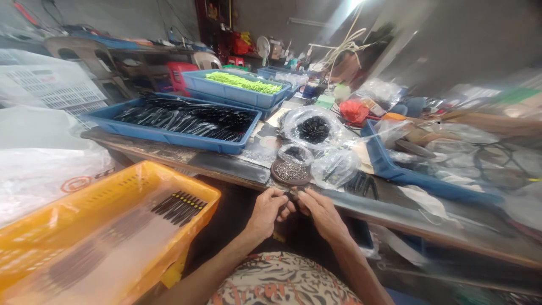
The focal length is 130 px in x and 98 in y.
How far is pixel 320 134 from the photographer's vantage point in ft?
1.643

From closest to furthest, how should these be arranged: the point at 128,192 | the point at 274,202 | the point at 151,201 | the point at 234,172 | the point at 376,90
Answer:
the point at 274,202, the point at 234,172, the point at 128,192, the point at 151,201, the point at 376,90

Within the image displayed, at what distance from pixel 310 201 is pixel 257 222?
10.4 cm

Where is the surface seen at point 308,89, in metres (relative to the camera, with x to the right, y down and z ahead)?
(0.305, -0.622, 0.987)

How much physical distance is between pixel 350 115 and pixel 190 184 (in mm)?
999

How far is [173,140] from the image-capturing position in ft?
1.248

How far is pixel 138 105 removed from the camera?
44.1cm

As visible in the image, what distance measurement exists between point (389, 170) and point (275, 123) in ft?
1.528

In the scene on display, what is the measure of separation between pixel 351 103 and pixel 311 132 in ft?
2.063

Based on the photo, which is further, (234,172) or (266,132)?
(266,132)

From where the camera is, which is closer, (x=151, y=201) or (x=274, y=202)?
(x=274, y=202)

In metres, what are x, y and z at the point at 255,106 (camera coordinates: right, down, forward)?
(-0.050, -0.260, 0.568)

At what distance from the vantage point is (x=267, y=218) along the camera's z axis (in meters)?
0.220

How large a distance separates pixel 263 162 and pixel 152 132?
1.044 feet

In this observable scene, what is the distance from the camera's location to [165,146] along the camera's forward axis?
39.6cm

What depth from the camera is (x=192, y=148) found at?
408 millimetres

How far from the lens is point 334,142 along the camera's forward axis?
0.443 m

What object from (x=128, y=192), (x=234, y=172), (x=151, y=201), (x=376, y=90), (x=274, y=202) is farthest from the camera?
(x=376, y=90)

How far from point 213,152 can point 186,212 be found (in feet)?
1.390

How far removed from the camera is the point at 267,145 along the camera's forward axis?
48.1 cm

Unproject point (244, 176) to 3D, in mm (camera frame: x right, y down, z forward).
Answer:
(-58, 80, 338)

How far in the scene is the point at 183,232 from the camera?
34.3 cm

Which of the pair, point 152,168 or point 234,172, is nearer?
point 234,172
